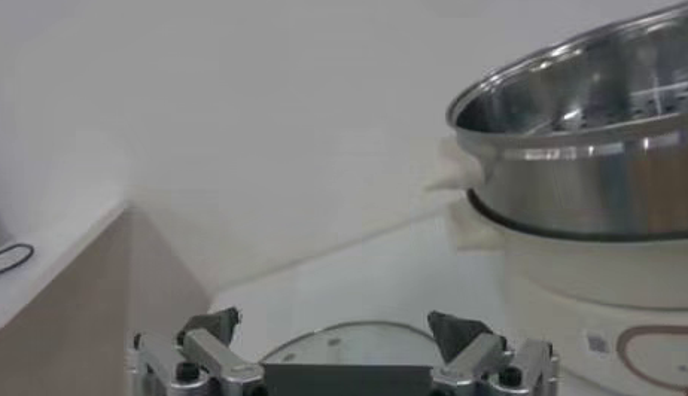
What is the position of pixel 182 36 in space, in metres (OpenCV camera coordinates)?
(-0.230, -0.229, 0.682)

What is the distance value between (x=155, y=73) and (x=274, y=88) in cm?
17.5

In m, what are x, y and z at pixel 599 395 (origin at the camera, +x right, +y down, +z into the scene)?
(0.202, 0.157, 0.398)

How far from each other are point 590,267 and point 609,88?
0.780 ft

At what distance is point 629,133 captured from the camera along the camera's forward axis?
0.28 meters

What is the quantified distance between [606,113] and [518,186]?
211 millimetres

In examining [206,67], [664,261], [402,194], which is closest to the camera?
[664,261]

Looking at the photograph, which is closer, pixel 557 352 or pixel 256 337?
pixel 557 352

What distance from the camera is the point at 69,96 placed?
703 millimetres

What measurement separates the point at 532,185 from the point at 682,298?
0.370ft

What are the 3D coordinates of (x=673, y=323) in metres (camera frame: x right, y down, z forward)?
(0.213, 0.082, 0.327)

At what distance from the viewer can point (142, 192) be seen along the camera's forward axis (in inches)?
29.61

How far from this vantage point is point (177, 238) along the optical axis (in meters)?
0.78

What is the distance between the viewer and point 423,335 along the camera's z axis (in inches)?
20.91

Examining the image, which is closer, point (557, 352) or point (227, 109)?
point (557, 352)

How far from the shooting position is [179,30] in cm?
67.9

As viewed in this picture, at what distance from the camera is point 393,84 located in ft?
2.33

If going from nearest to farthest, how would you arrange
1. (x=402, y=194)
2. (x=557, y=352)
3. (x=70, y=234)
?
(x=557, y=352), (x=70, y=234), (x=402, y=194)

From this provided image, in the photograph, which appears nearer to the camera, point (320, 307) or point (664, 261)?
point (664, 261)

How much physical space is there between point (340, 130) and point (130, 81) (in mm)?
317

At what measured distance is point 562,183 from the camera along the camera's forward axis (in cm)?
31.6

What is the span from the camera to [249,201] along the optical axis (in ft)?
2.50

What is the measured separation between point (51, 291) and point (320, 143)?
526 millimetres
